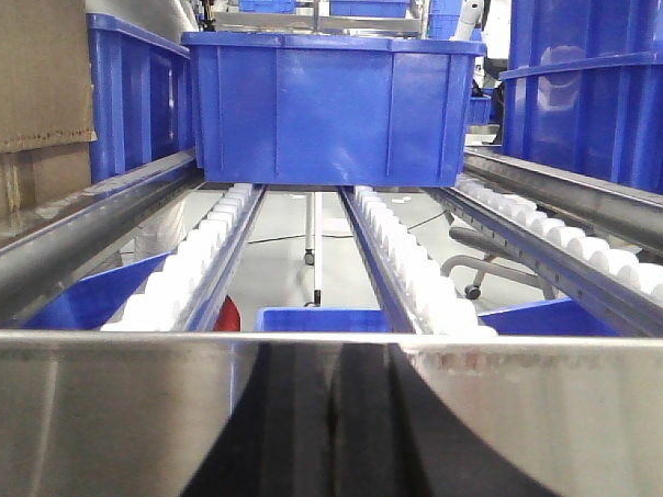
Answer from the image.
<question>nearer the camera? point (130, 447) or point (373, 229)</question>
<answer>point (130, 447)</answer>
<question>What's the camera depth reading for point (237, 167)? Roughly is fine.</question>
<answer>690 mm</answer>
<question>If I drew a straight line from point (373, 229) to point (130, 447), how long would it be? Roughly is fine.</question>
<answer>354 mm</answer>
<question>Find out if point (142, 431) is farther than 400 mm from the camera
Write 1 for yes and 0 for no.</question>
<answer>0</answer>
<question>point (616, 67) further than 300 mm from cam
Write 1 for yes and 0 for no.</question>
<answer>1</answer>
